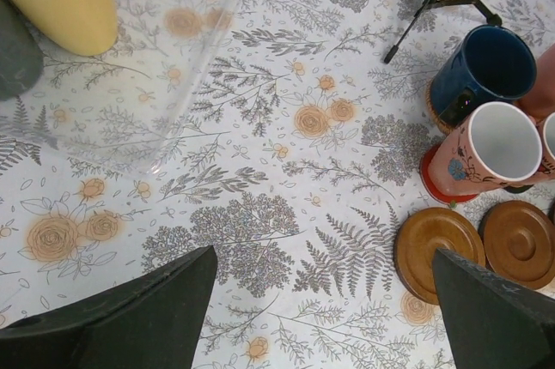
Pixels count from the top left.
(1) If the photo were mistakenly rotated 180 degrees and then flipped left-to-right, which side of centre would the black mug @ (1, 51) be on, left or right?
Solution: left
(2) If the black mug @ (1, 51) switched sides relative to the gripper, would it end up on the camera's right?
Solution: yes
